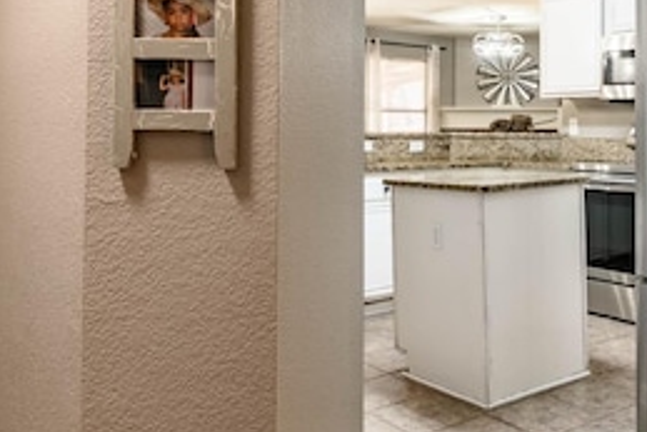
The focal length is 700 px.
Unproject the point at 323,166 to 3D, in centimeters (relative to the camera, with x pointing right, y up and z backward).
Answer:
(1, 11, -155)

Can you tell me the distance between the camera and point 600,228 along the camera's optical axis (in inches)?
161

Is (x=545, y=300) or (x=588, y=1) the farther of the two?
(x=588, y=1)

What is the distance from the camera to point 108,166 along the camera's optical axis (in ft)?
4.42

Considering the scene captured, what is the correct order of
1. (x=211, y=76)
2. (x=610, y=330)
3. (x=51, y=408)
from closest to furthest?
(x=211, y=76) → (x=51, y=408) → (x=610, y=330)

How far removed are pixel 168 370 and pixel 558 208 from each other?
2137 millimetres

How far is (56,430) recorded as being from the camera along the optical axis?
5.07 ft

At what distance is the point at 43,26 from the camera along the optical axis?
1.62 metres

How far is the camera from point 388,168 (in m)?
5.13

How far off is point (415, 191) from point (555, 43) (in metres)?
2.06

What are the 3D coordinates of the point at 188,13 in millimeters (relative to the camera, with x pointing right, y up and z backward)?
(-215, 349, -1270)

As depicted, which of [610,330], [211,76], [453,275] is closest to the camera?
[211,76]

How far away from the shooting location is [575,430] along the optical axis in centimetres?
256

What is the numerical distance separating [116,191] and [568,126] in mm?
4402

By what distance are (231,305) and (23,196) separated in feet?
2.35

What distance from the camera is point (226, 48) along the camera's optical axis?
1252 mm

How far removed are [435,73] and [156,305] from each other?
7.93m

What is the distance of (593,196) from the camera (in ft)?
13.5

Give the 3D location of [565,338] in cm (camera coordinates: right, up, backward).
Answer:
(111, -56, -308)

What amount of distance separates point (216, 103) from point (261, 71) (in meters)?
0.09

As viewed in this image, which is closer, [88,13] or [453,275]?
[88,13]

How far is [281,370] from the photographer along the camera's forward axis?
1324 millimetres
